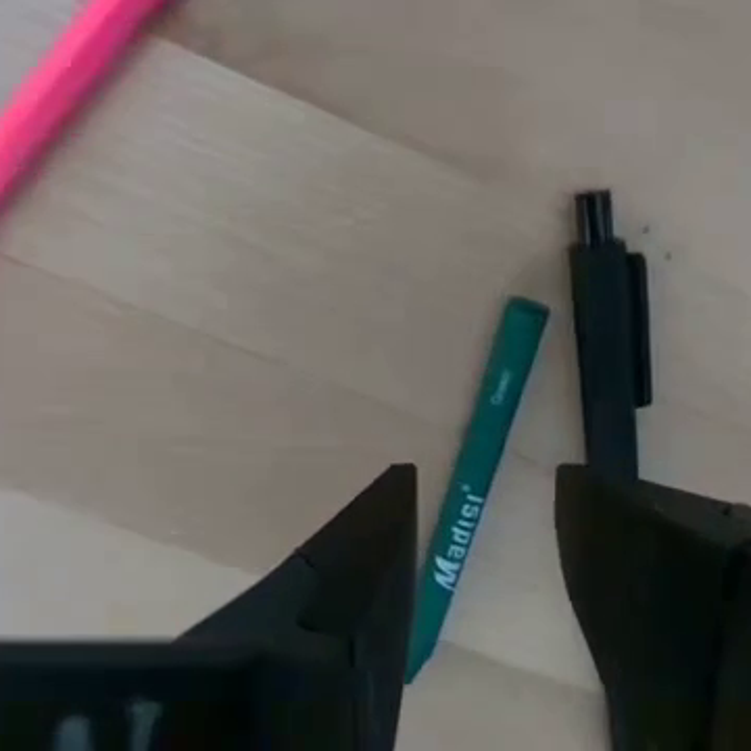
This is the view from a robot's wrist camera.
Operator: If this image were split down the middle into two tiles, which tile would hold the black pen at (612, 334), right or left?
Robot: Right
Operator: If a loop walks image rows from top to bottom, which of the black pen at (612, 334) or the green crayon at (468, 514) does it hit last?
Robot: The green crayon
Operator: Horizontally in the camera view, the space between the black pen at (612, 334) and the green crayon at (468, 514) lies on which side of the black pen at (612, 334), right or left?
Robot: Left
